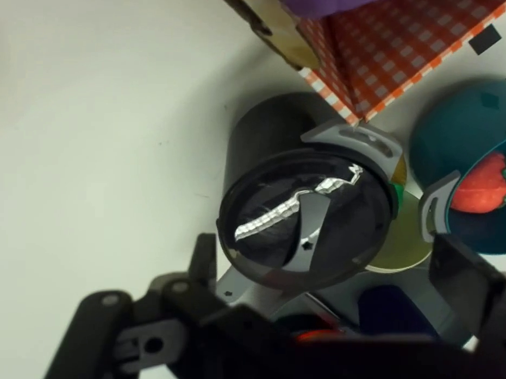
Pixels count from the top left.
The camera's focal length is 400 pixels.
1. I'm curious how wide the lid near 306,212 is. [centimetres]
roughly 11.1 cm
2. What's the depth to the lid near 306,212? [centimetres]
It's about 23.9 cm away.
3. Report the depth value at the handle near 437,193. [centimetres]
Maybe 26.2 cm.
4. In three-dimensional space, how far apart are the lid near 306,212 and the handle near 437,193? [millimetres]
93 mm or so.
